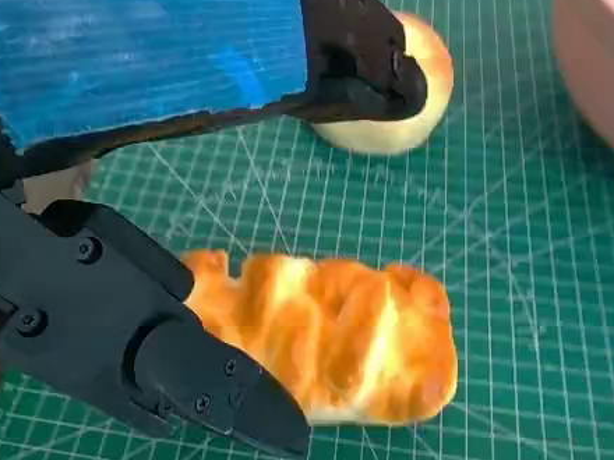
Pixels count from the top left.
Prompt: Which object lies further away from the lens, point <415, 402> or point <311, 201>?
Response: point <311, 201>

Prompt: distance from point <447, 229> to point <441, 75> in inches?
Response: 2.8

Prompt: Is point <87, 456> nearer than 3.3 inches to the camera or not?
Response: No.

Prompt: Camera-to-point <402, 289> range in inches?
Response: 7.7

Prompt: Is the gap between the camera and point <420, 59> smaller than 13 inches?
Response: Yes.

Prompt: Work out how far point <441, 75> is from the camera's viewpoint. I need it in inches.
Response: 10.0

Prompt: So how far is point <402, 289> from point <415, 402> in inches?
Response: 1.5

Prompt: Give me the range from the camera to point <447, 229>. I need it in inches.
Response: 10.1

